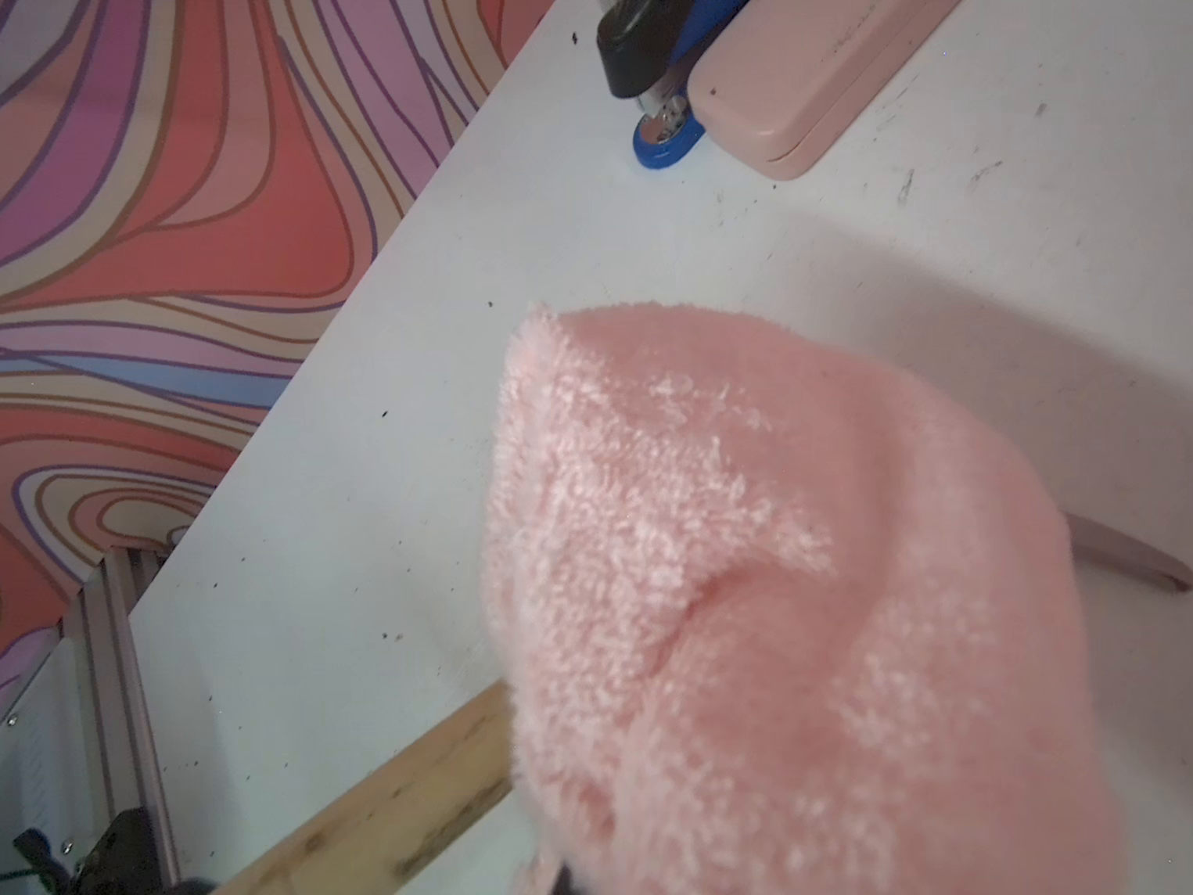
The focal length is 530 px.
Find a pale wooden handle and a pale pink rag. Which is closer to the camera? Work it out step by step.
Pale wooden handle: at (332, 871), depth ≈ 11.0 cm
Pale pink rag: at (781, 588), depth ≈ 6.5 cm
Compare the depths: 6.5 < 11.0
Answer: pale pink rag
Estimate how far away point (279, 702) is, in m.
0.30
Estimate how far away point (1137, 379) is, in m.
0.17
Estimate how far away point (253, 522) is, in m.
0.36
